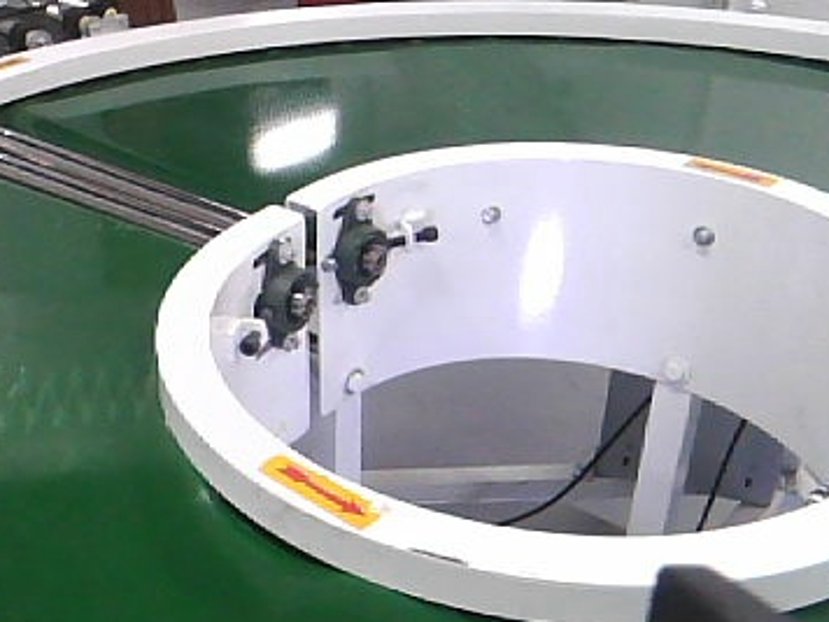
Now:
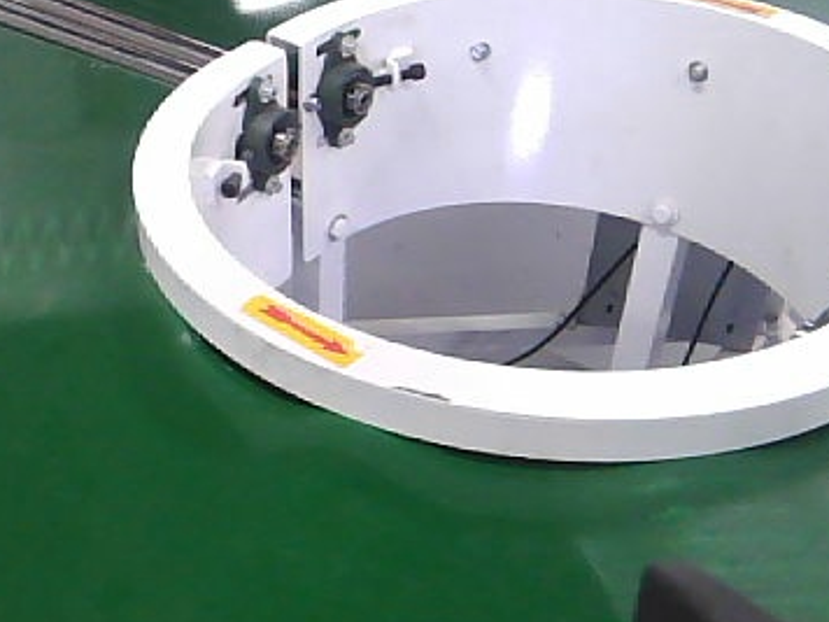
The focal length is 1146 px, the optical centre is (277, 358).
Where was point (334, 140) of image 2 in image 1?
[350, 298]
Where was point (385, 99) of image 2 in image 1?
[399, 259]
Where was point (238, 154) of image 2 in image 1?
[257, 313]
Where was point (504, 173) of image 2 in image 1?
[516, 330]
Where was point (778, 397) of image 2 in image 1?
[796, 564]
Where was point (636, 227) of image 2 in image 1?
[649, 383]
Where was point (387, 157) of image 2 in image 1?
[402, 314]
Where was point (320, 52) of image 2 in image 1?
[337, 216]
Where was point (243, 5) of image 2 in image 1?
[262, 170]
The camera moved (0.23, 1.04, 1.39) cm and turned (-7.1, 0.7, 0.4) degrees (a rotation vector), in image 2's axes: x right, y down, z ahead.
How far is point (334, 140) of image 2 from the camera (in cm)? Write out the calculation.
Match in image 1: (350, 298)
Lens distortion: small
Corrected for the turn = (350, 298) rotated by (7.1, -0.7, -0.4) degrees = (336, 154)
Disparity in y = 154 − 140 = 14 px
Pixels from centre = 154 − 358 = -204 px
Depth = (focal length × move down − pixels from centre × move ahead) ÷ disparity = (1146 × 1.04 − (-204) × 1.39) ÷ 14 = (1191.84 − (-283.56)) ÷ 14 = 1475.4 ÷ 14 = 105.4 cm
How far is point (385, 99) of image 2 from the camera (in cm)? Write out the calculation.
Match in image 1: (399, 259)
Lens distortion: small
Corrected for the turn = (399, 259) rotated by (7.1, -0.7, -0.4) degrees = (386, 113)
Disparity in y = 113 − 99 = 14 px
Pixels from centre = 113 − 358 = -245 px
Depth = (focal length × move down − pixels from centre × move ahead) ÷ disparity = (1146 × 1.04 − (-245) × 1.39) ÷ 14 = (1191.84 − (-340.55)) ÷ 14 = 1532.39 ÷ 14 = 109.5 cm
